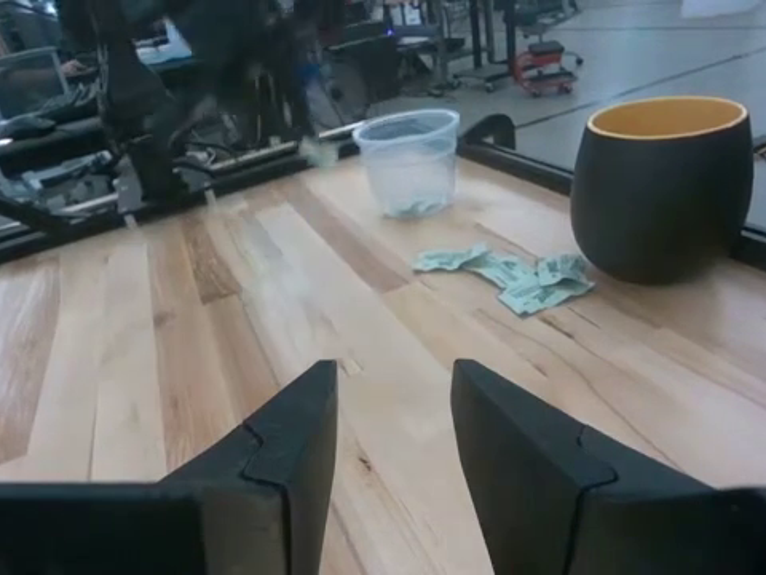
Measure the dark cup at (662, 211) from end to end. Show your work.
Physical size ~ 12.7 cm
Endpoints: (662, 98), (662, 281)
Size in pixels = 281 - 98 = 183 px
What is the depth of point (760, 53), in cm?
338.2
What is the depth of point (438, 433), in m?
0.282
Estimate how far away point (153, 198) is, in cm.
68.5
